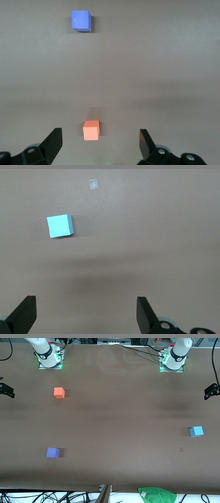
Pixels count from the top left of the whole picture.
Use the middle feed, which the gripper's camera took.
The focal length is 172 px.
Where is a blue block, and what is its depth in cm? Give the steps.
Location: (60, 225)
Edges: (58, 215), (62, 236)
Apparent span = √((62 − 58)² + (236 − 215)²) = 21 px
True span ≈ 6.3 cm
Depth = focal length × true span / apparent span = 172 × 6.3 / 21 = 51.6 cm
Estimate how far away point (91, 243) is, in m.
0.554
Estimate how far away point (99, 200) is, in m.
0.540
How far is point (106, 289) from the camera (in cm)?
56.8
